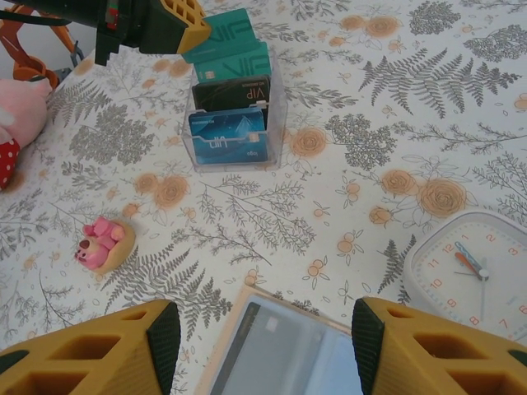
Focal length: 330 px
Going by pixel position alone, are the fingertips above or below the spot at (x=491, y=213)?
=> below
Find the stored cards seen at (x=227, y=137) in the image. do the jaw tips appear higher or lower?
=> lower
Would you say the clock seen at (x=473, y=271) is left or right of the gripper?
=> right
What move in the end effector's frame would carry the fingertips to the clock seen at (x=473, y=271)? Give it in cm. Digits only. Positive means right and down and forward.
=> 15.1, 8.0, 11.6
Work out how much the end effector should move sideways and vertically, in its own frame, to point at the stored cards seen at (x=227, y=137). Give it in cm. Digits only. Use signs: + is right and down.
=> -4.1, 2.8
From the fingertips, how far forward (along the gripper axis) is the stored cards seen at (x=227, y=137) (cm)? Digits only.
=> 28.3
